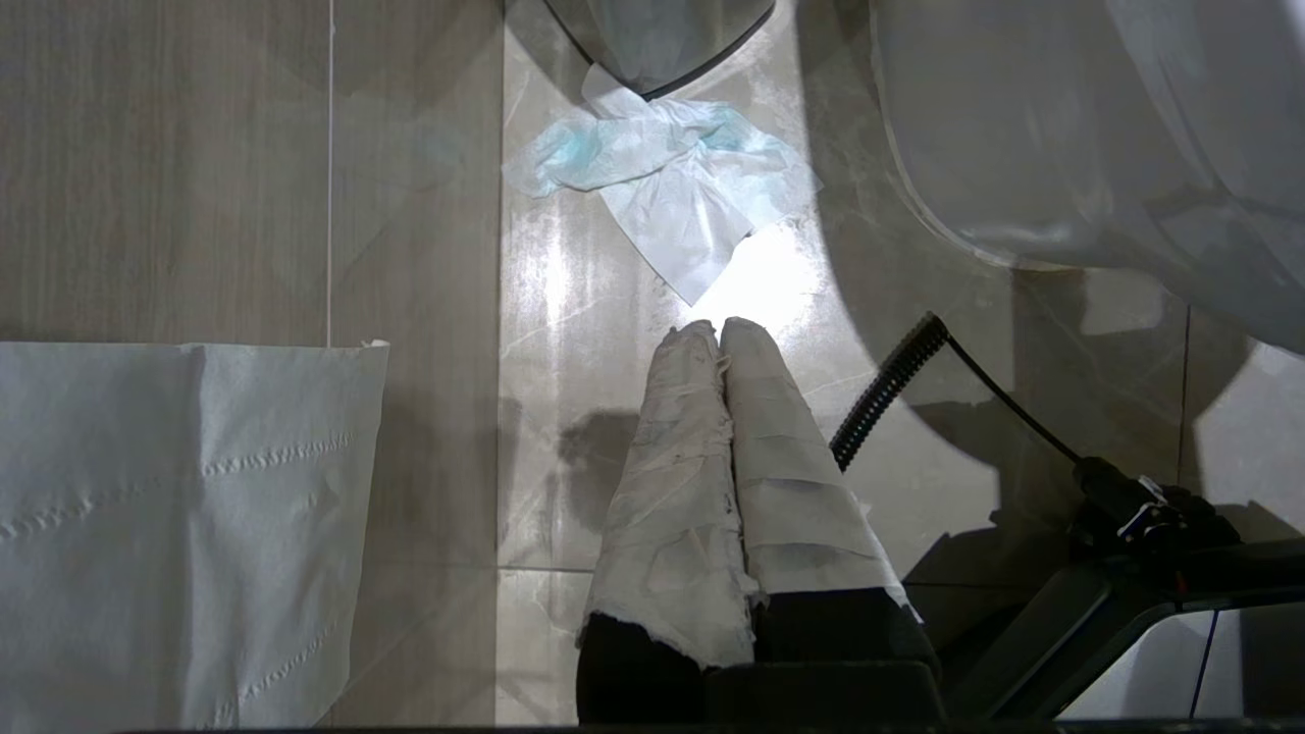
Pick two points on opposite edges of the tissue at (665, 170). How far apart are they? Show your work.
Actual span ~ 13.9 cm
Opposite edges: (625, 232), (711, 102)
Span in the image = sqrt((711 - 625)**2 + (232 - 102)**2) = 156 px
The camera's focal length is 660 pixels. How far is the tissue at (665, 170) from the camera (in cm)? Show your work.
Distance from the camera = focal length * actual span / span in the image = 660 * 13.9 / 156 = 58.8 cm
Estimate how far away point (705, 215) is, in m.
0.59
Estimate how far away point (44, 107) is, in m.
0.18
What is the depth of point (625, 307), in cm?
60.3
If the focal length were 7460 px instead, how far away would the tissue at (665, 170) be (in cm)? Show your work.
Distance from the camera = focal length * actual span / span in the image = 7460 * 13.9 / 156 = 664.7 cm
